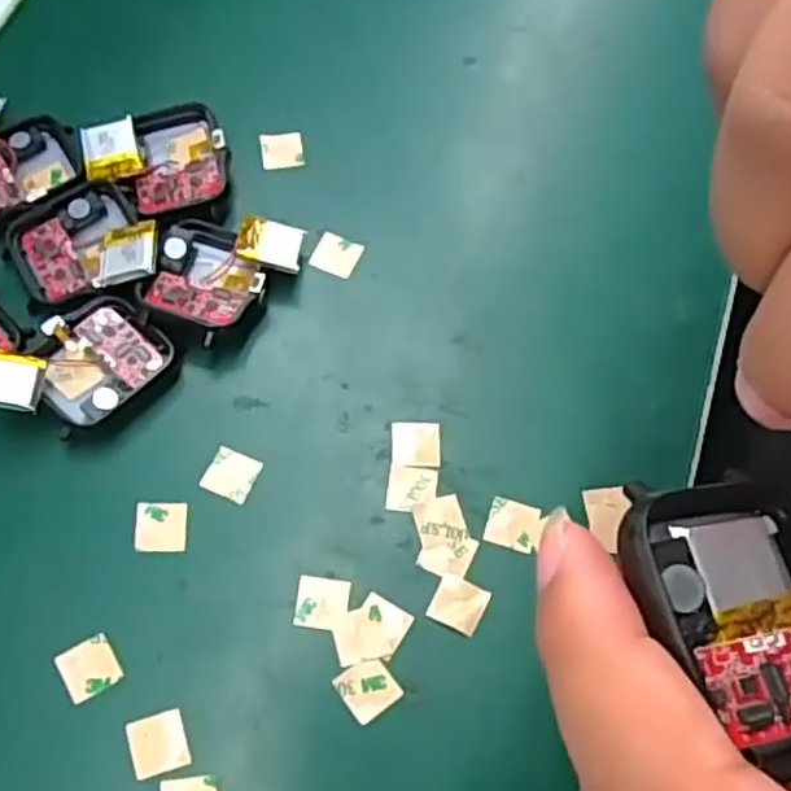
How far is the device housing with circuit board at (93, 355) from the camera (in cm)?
27.4
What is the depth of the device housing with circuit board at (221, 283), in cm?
28.7
